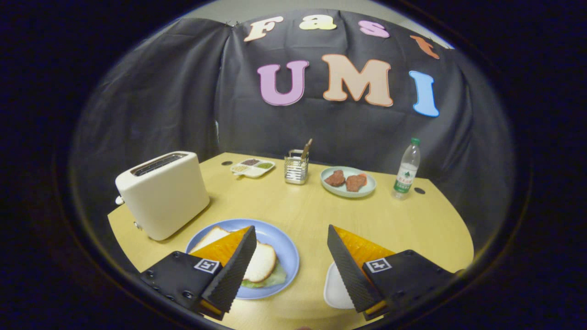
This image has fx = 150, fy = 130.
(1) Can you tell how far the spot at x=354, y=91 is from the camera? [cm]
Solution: 63.8 centimetres.
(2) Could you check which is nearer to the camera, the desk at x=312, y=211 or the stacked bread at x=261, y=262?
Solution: The stacked bread.
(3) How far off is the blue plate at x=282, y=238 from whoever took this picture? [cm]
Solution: 27.2 centimetres.
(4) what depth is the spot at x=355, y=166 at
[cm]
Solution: 80.8 centimetres.
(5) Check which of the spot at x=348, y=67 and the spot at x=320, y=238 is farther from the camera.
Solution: The spot at x=348, y=67.
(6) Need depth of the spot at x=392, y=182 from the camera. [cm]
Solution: 54.7 centimetres.
